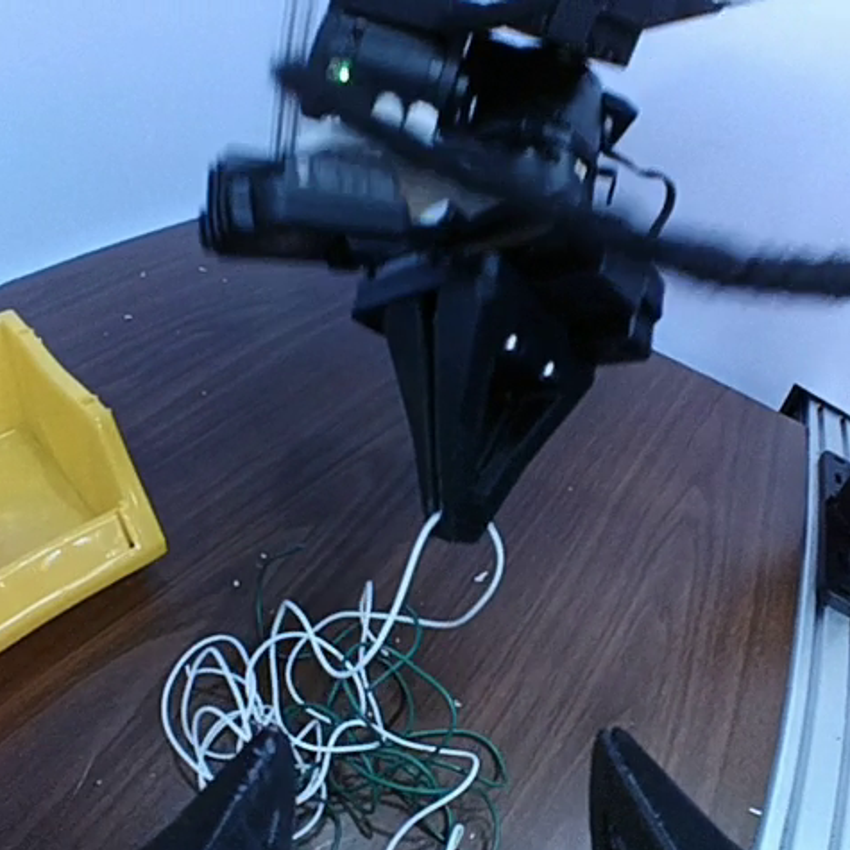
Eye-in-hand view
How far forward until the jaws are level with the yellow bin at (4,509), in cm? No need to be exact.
17 centimetres.
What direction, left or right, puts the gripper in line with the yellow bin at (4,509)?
Left.
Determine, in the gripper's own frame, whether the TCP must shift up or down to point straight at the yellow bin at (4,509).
Down.
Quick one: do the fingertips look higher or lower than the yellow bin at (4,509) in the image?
Lower.
